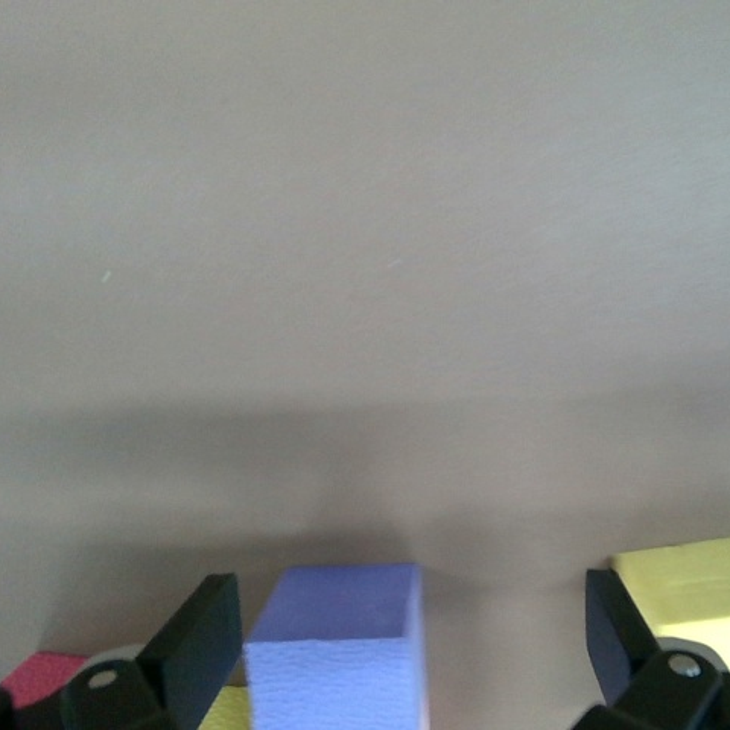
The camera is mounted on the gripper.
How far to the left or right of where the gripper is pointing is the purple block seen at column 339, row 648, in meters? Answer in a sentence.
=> For the fingers to line up with the purple block seen at column 339, row 648, the hand should shift 0.026 m left.
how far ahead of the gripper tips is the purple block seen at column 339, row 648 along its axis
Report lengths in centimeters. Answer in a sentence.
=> The approach depth from the fingertips to the purple block seen at column 339, row 648 is about 2.7 cm.
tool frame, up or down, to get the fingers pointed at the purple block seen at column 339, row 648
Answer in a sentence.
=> In the gripper's frame, pointing straight at the purple block seen at column 339, row 648 requires the gripper to move down.
